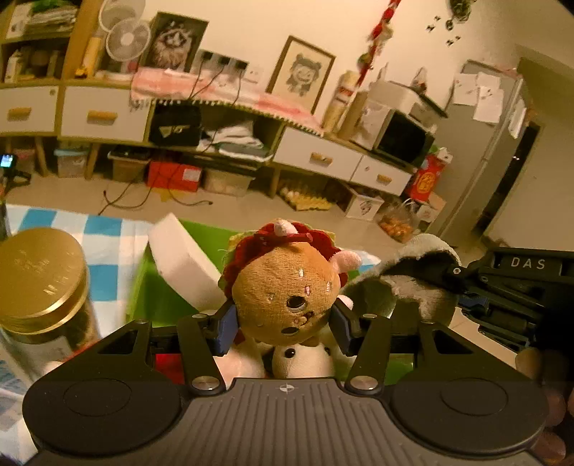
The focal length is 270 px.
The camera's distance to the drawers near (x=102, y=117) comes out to 71.6 cm.
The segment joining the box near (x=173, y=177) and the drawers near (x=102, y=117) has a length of 39.8 cm.
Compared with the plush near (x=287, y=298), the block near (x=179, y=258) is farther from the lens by 6.6 cm.
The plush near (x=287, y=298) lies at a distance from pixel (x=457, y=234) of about 217.8 cm.
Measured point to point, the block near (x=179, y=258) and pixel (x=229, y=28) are 121.2 cm apart.
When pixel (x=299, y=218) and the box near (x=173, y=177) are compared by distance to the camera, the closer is the box near (x=173, y=177).
